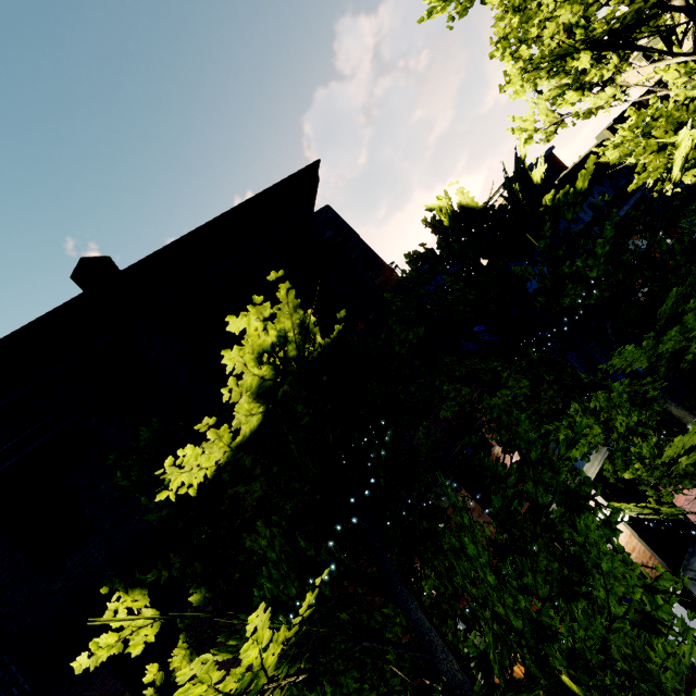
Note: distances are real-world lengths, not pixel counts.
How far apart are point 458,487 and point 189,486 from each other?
20.7 feet

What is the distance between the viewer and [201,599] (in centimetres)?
348

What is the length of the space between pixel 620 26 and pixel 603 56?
94 centimetres

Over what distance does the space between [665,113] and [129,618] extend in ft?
48.2

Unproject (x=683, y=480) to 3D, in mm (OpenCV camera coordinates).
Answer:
(6251, 2462, 6484)

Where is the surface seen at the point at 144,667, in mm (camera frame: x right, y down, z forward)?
(-3506, 5489, 5984)

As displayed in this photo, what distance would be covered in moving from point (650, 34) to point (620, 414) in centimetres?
1263

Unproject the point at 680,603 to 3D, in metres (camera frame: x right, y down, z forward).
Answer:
(7.29, 5.59, 7.63)

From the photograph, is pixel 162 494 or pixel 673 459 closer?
pixel 162 494

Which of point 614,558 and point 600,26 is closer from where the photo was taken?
point 614,558

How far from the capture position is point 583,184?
4.46 meters

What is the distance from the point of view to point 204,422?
319cm

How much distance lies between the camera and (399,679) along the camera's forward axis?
4.67m

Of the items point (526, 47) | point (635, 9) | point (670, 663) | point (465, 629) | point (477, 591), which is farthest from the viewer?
point (526, 47)

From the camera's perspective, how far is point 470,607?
478 centimetres

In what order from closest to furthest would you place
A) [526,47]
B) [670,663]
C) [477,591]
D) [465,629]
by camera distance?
[670,663], [477,591], [465,629], [526,47]

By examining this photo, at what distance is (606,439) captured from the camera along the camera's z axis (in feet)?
17.0

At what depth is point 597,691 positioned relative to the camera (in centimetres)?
350

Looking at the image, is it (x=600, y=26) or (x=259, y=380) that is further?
(x=600, y=26)

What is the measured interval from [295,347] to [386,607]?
4482mm

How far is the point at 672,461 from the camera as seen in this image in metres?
7.23

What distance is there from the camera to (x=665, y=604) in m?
2.94

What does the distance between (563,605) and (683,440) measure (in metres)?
2.96
